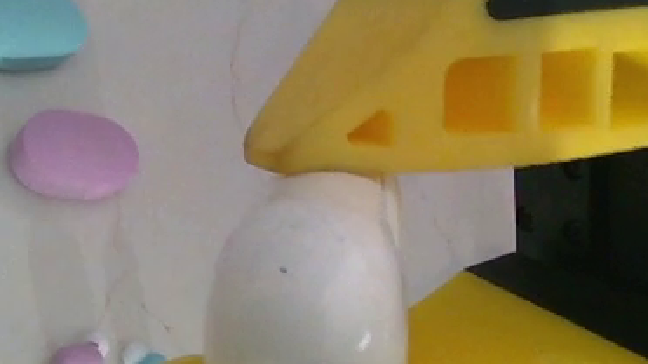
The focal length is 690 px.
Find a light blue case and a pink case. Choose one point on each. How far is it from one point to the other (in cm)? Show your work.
Light blue case: at (25, 28), depth ≈ 34.3 cm
Pink case: at (72, 154), depth ≈ 32.8 cm
Difference across the image ≈ 7.0 cm
Depth difference = 34.3 − 32.8 = 1.5 cm
Distance = √(difference across the image² + depth difference²) = √(7.0² + 1.5²) = 7.2 cm
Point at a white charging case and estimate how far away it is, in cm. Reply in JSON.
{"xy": [310, 359], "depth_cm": 6.4}
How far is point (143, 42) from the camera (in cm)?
42.9
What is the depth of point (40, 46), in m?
0.349
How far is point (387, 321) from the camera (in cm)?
7.1
